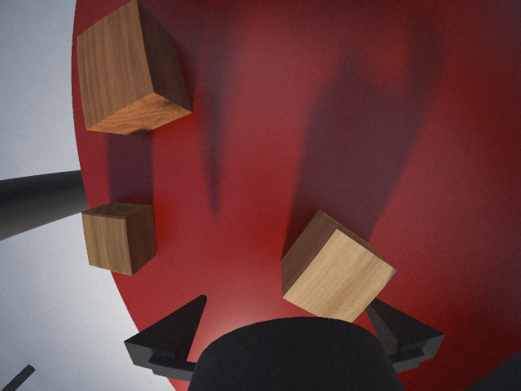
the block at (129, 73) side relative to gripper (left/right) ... left
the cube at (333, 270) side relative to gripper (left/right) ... right
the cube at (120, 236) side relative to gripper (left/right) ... left
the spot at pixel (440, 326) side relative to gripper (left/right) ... right
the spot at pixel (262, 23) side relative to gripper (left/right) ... left
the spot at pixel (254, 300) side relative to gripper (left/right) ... left
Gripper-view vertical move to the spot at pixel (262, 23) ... up
